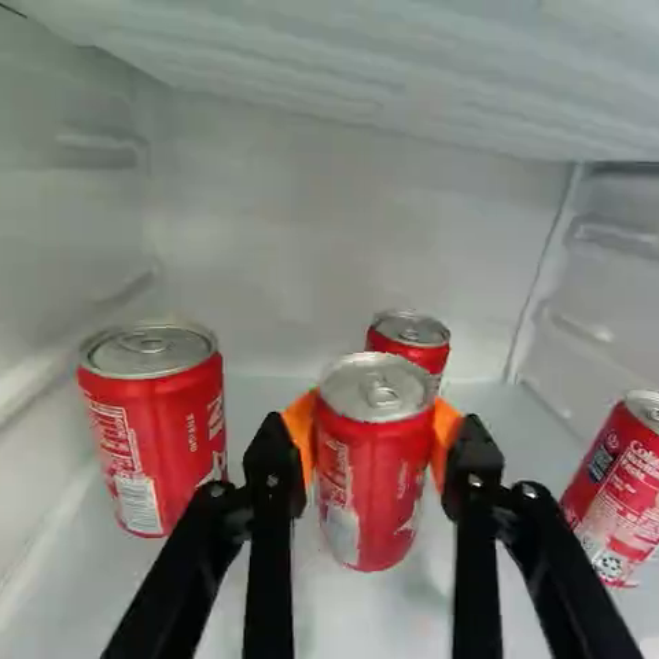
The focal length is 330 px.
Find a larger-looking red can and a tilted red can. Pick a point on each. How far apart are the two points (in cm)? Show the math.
Larger-looking red can: at (153, 433), depth ≈ 14.3 cm
Tilted red can: at (652, 482), depth ≈ 15.6 cm
Offset in the image plane ≈ 23.3 cm
Depth offset = 15.6 − 14.3 = 1.3 cm
Total distance = √(offset in the image plane² + depth offset²) = √(23.3² + 1.3²) = 23.3 cm
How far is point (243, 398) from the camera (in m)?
0.296
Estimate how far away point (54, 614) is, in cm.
13.8
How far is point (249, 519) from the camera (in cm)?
11.3
